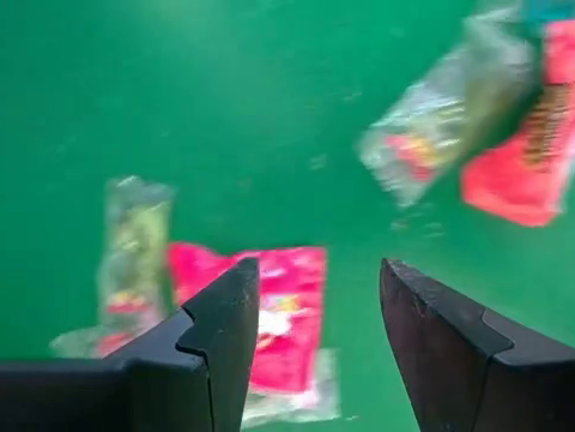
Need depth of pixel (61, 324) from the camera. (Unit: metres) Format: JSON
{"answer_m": 0.226}
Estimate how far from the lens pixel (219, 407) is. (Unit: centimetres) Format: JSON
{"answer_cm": 6.7}
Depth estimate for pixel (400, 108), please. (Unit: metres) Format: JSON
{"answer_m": 0.169}
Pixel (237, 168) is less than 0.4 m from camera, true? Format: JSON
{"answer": true}
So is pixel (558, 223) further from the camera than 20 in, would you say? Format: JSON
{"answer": false}
